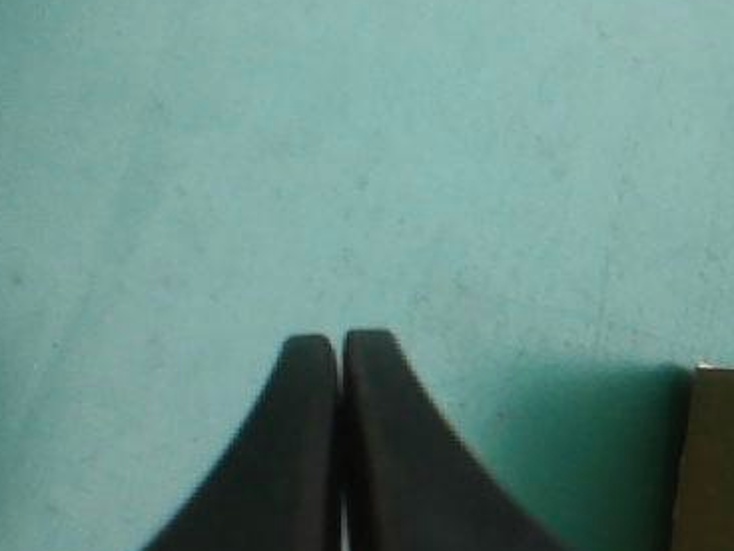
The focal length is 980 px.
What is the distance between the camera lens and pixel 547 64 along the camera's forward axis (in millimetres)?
327

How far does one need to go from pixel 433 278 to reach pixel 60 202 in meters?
0.112

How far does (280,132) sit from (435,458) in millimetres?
190

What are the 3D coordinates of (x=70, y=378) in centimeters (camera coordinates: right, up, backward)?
(-6.9, -2.4, -23.3)

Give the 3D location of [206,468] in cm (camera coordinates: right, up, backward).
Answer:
(-4.0, -4.7, -25.0)

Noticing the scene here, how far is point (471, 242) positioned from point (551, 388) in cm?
5.2

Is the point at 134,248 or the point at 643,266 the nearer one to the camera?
the point at 134,248

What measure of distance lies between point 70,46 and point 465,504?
19.1 centimetres

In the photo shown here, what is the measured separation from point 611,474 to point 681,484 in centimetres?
2.8

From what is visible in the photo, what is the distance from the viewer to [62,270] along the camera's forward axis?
0.233 meters

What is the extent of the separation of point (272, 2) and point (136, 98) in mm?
51

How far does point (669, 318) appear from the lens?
13.61 inches

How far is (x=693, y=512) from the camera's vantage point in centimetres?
32.9

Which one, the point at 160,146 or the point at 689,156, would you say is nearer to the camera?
the point at 160,146

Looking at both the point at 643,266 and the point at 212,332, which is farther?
the point at 643,266

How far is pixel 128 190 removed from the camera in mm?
244

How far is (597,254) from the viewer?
0.331 m

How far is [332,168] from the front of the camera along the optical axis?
277 millimetres

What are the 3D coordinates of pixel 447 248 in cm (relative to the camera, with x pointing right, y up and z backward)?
(2.4, 0.8, -29.7)

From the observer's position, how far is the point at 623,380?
33.1cm

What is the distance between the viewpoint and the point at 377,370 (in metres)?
0.106
